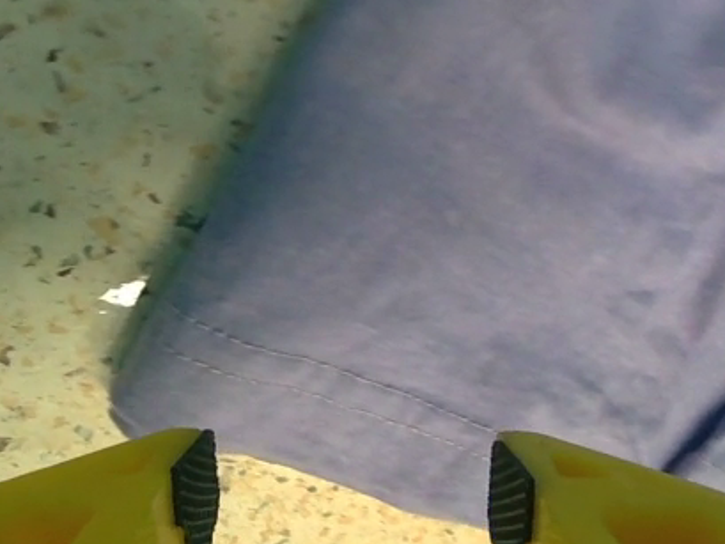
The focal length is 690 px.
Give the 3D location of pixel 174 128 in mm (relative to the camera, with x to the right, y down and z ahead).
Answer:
(-32, -24, 114)

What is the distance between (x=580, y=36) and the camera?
135 millimetres

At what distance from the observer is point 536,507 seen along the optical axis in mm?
75

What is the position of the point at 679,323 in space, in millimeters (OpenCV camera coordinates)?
(79, 13, 176)

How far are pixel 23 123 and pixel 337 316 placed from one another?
2.63 inches

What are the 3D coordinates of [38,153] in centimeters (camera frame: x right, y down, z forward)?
(-5.2, -1.9, 10.8)

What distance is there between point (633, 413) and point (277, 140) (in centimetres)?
12.1

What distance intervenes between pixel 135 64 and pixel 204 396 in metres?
0.06

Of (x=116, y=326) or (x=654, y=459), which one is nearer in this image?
(x=116, y=326)

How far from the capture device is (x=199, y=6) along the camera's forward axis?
107 millimetres

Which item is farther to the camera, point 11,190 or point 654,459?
point 654,459

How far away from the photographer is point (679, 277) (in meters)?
0.17

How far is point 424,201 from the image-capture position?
13.5 centimetres

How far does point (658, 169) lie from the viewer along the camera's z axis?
0.509ft

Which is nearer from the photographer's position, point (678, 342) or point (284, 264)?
point (284, 264)

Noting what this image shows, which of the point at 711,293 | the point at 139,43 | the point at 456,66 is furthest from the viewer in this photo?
the point at 711,293

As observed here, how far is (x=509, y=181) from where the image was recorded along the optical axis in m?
0.14

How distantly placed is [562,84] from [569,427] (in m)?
0.09

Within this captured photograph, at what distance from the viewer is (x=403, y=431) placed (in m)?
0.16

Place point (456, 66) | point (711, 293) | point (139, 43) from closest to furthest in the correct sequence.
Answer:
1. point (139, 43)
2. point (456, 66)
3. point (711, 293)

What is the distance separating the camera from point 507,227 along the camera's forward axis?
14.5 cm

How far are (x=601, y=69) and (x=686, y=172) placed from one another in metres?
0.04
